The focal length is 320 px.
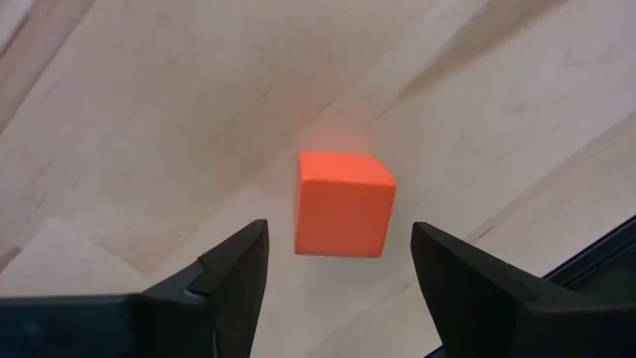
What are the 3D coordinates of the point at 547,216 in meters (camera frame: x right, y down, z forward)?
(0.106, 0.016, 0.148)

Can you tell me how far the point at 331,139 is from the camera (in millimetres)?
125

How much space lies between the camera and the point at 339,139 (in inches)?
4.92

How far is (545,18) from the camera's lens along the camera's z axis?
4.49 inches

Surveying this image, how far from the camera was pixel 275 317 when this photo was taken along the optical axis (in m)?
0.16

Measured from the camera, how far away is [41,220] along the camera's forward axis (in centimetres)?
12.6

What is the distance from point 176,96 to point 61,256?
8.6 cm

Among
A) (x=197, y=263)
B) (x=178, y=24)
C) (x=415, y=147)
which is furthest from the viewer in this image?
(x=415, y=147)

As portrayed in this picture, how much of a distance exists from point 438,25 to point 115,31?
0.11 metres

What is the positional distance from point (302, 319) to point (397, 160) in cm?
9.2

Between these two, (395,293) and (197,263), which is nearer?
(197,263)

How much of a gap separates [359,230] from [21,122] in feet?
0.40

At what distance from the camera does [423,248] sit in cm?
9.6

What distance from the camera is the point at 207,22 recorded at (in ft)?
0.34

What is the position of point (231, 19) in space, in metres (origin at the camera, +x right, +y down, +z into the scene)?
(-0.029, -0.053, 0.105)

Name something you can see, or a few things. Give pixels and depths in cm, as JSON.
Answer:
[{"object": "red cube", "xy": [342, 203], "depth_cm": 10.0}]

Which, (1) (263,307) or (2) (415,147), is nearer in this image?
(2) (415,147)

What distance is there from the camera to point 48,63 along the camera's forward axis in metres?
0.10
